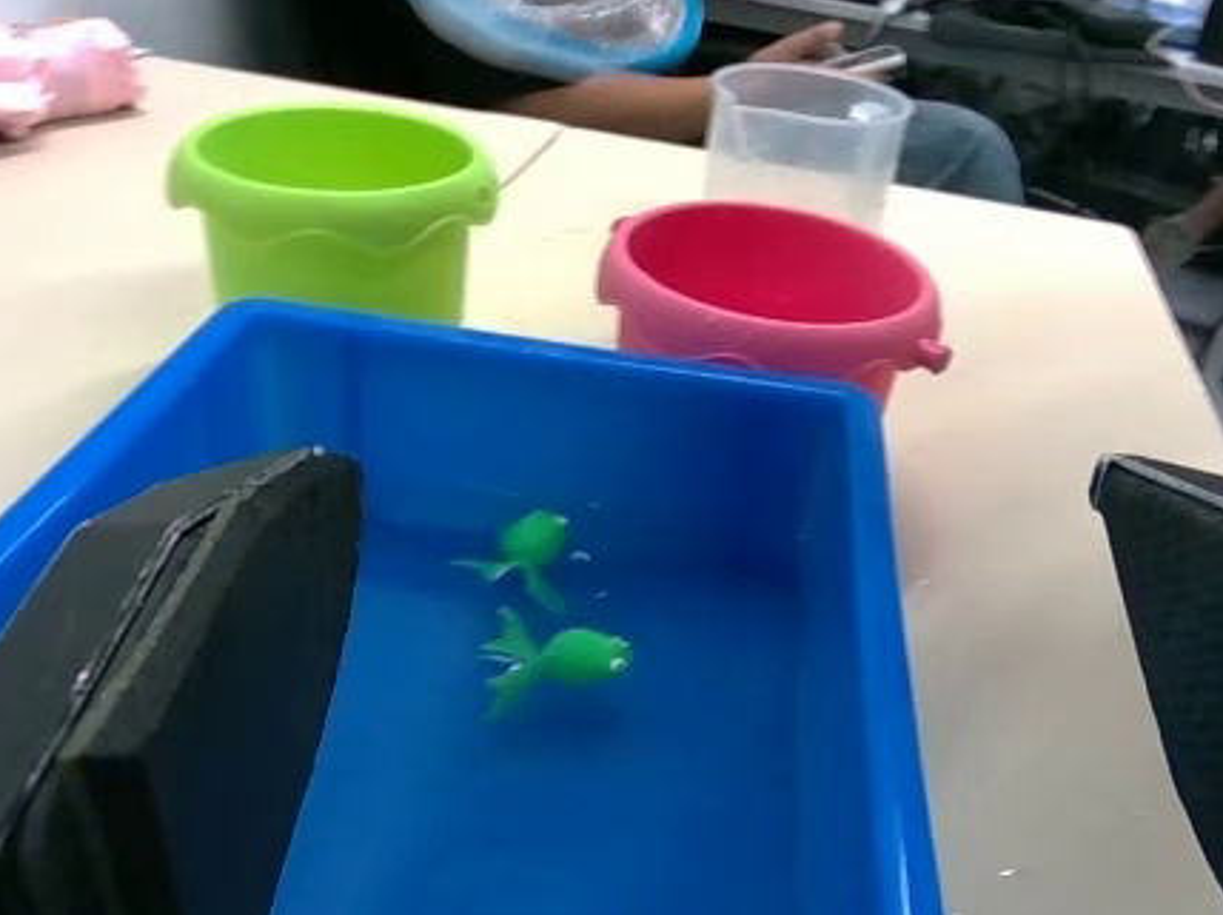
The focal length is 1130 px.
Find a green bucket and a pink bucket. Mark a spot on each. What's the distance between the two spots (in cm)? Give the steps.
Green bucket: pixel (349, 206), depth ≈ 37.0 cm
Pink bucket: pixel (793, 292), depth ≈ 42.0 cm
Difference across the image ≈ 15.3 cm
Depth difference = 42.0 - 37.0 = 5.0 cm
Distance = sqrt(difference across the image^2 + depth difference^2) = sqrt(15.3^2 + 5.0^2) = 16.1 cm
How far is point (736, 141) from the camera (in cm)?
50.1
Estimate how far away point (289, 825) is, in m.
0.079
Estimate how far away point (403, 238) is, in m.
0.384
